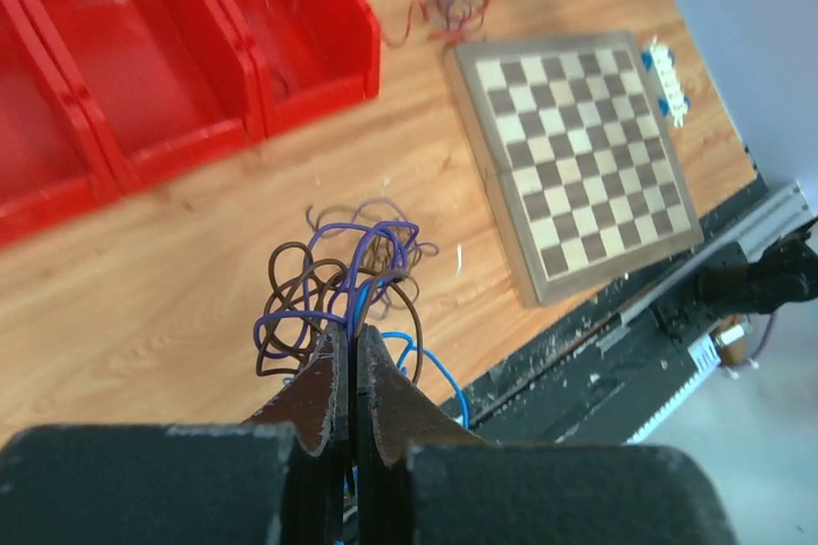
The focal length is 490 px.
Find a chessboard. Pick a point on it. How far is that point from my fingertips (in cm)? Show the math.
Where the fingertips would meet: pixel (353, 334), depth ~ 14.9 cm
Chessboard: pixel (581, 173), depth ~ 54.8 cm
Ahead = object depth - fingertip depth = 54.8 - 14.9 = 39.9 cm
Right of the fingertips ~ 25.2 cm
Down from the fingertips ~ -13.4 cm
Distance = sqrt(ahead**2 + right**2 + down**2) = sqrt(39.9**2 + 25.2**2 + (-13.4)**2) = 49.1 cm
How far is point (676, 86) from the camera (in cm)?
63.9
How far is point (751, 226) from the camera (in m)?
0.70
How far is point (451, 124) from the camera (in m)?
0.52
